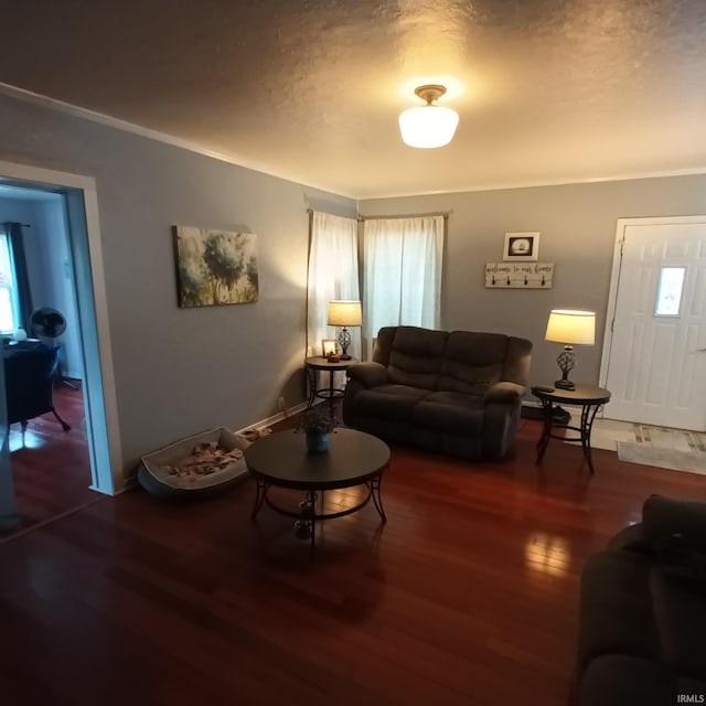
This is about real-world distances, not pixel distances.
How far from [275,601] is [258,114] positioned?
2.65 meters

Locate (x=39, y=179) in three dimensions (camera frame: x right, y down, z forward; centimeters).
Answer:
(-170, -94, 242)

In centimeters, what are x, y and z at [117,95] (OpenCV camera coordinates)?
(-126, -138, 240)

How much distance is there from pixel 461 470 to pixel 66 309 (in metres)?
5.66

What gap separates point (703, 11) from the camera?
1.56 m

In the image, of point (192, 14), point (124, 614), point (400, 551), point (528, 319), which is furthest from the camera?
point (528, 319)

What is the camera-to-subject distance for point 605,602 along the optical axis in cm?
143

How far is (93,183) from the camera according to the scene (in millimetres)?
2707

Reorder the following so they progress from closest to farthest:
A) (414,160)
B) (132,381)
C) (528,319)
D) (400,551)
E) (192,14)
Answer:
(192,14)
(400,551)
(132,381)
(414,160)
(528,319)

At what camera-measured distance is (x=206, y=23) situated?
1695 mm

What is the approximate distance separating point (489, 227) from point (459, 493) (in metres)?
3.11

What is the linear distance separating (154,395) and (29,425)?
7.03 ft

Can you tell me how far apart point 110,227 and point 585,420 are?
373 centimetres

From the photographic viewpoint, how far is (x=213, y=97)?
2412 millimetres

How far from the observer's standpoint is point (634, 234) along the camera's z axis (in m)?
4.30

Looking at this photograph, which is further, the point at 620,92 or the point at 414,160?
the point at 414,160

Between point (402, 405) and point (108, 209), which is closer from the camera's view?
point (108, 209)

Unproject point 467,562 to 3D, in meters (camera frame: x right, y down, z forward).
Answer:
(0.60, 1.10, 2.36)

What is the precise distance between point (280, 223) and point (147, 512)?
9.17 feet

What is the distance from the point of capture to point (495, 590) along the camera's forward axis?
84.4 inches

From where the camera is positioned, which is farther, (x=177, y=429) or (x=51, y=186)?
(x=177, y=429)

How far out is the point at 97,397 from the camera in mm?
2893

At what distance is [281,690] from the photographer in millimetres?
1612
